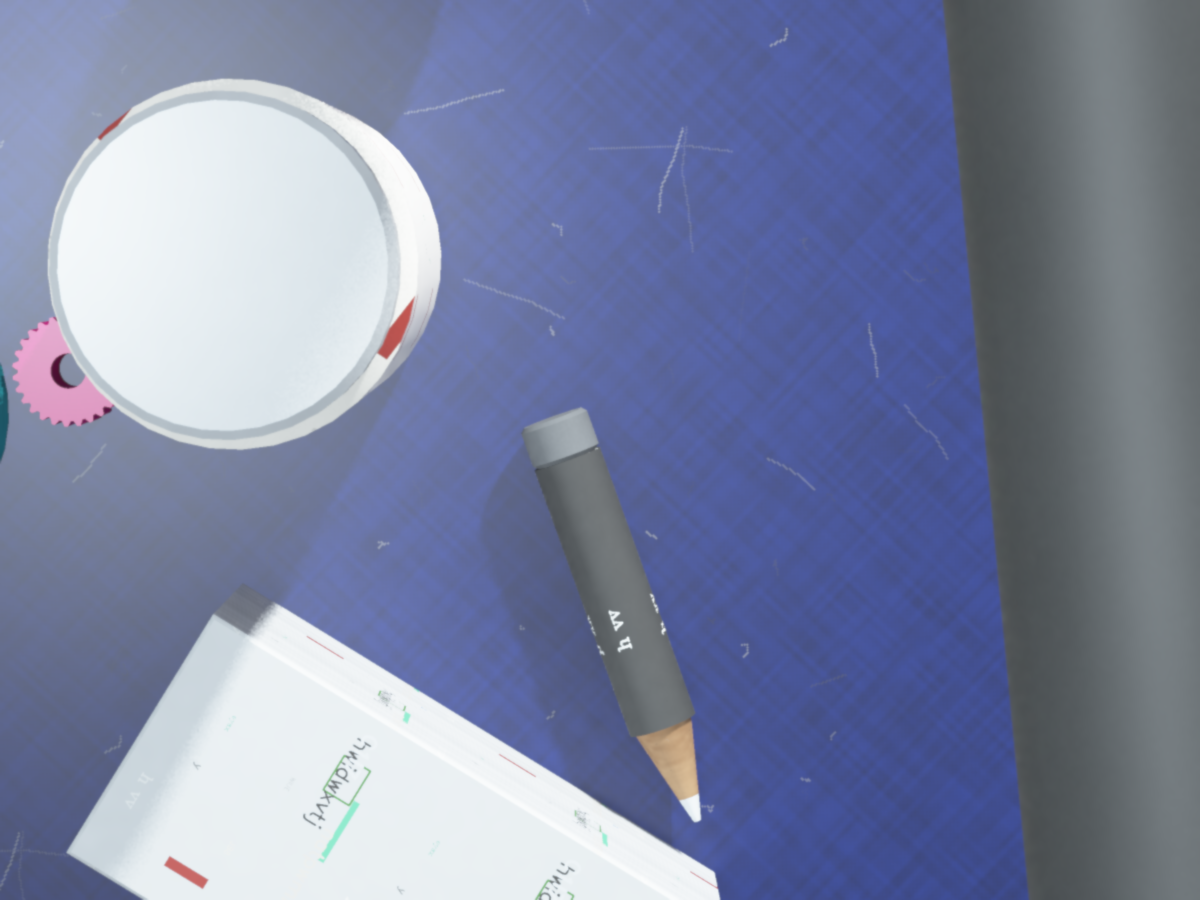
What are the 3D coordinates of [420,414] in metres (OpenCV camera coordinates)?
(-0.043, -0.009, 0.829)

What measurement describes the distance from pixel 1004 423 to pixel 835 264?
1.334ft

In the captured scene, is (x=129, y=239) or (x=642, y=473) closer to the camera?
(x=129, y=239)

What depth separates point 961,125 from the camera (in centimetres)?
42.8

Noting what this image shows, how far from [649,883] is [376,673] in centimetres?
9.3

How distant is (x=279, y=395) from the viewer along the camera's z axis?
687mm

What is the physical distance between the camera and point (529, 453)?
81.9 centimetres

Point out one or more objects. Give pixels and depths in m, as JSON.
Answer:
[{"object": "marker", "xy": [616, 595], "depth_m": 0.815}]

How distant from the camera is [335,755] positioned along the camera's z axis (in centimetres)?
76.5

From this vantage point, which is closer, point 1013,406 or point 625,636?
point 1013,406

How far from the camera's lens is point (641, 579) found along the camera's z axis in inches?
32.23

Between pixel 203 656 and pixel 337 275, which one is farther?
pixel 203 656

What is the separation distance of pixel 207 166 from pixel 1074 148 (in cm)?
30.5

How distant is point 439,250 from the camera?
32.01 inches

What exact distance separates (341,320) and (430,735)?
0.132 m

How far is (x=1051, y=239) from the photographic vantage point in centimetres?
41.2

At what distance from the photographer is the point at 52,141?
824 millimetres

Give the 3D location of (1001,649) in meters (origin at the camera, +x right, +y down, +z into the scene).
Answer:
(0.097, 0.048, 0.833)
